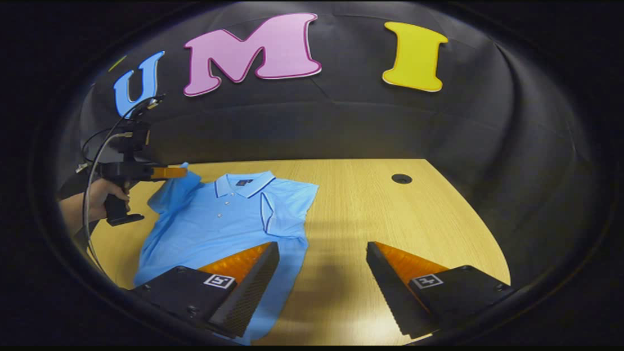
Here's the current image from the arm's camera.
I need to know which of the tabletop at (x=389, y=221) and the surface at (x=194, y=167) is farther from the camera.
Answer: surface at (x=194, y=167)
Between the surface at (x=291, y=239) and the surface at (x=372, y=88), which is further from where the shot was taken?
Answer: surface at (x=372, y=88)
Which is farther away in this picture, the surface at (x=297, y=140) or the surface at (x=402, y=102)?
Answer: surface at (x=297, y=140)
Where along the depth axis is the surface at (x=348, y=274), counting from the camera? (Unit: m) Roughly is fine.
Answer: 0.20
